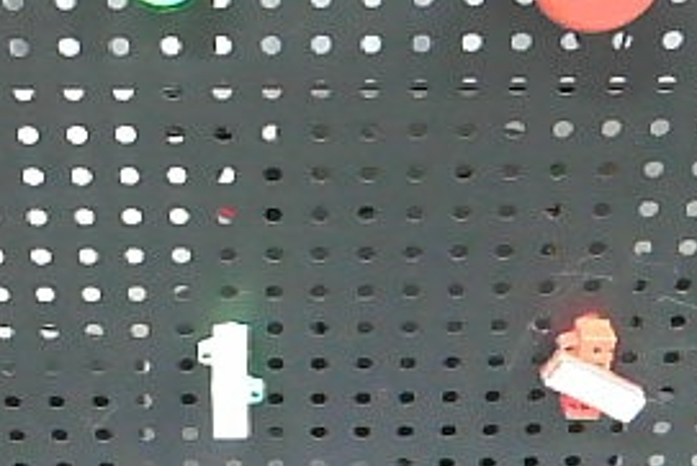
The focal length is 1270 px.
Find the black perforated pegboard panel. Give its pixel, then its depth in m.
(163, 83), 0.403 m
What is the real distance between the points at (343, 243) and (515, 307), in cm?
6.6
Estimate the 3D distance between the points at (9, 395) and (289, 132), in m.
0.15
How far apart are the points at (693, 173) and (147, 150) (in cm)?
18.1
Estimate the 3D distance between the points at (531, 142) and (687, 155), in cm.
5.3
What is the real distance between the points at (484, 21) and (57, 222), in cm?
15.7
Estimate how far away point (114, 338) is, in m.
0.45
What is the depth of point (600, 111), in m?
0.41
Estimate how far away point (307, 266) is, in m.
0.43
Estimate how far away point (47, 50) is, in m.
0.40
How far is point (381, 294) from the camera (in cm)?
43.9
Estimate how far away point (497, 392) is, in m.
0.46
